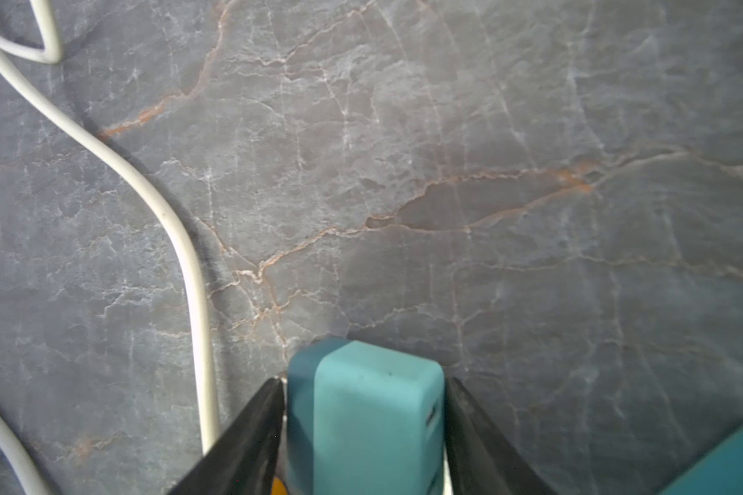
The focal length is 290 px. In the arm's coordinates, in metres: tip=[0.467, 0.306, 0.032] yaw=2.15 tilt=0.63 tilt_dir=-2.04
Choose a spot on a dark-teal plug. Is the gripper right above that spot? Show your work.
Dark-teal plug: pixel (368, 426)
Spot straight below the gripper: (357, 395)
Error right in the picture ≈ 0.009 m
Error up in the picture ≈ 0.000 m
Picture right, in the arm's axes = (cos(yaw), sin(yaw)) = (cos(2.15), sin(2.15)) = (-0.547, 0.837)
Picture up, in the arm's axes = (-sin(yaw), cos(yaw)) = (-0.837, -0.547)
Move = error right * picture right + error up * picture up = 0.009 * (-0.547, 0.837) + 0.000 * (-0.837, -0.547) = (-0.005, 0.008) m
Target = tip + move = (0.467, 0.306) + (-0.005, 0.008) = (0.462, 0.314) m
Length of the move = sqrt((-0.005)^2 + 0.008^2) = 0.009 m
Lined up (within 0.02 m)? 0.009 < 0.02, so yes
